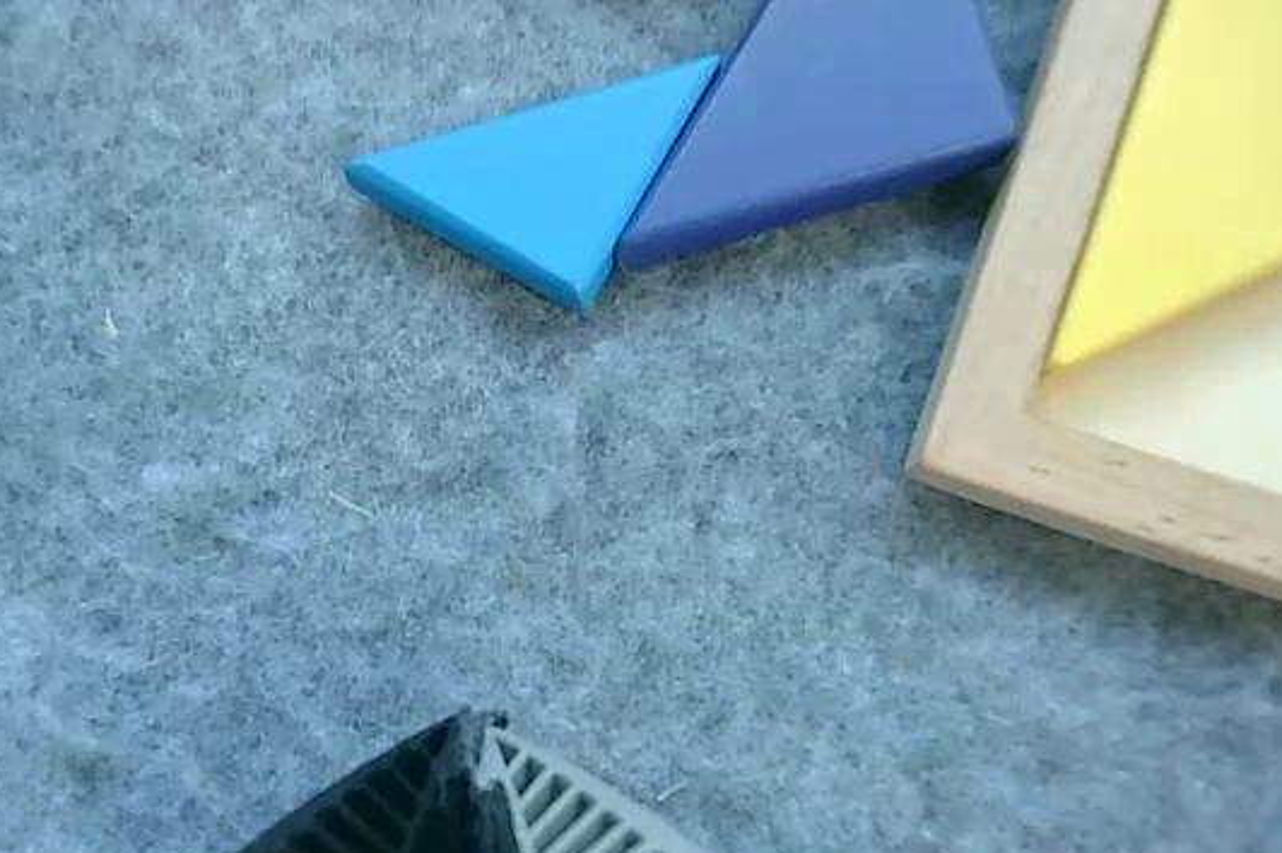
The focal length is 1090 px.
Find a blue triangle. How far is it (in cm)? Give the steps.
Position in the image: (540, 184)
Opposite edges: (530, 109), (588, 305)
Size in pixels = sqrt((588 - 530)^2 + (305 - 109)^2) = 204 px
Real size ≈ 2.4 cm
Depth = focal length * real size / size in pixels = 1090 * 2.4 / 204 = 12.8 cm
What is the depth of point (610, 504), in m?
0.132
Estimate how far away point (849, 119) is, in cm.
12.4
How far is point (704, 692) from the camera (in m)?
0.130
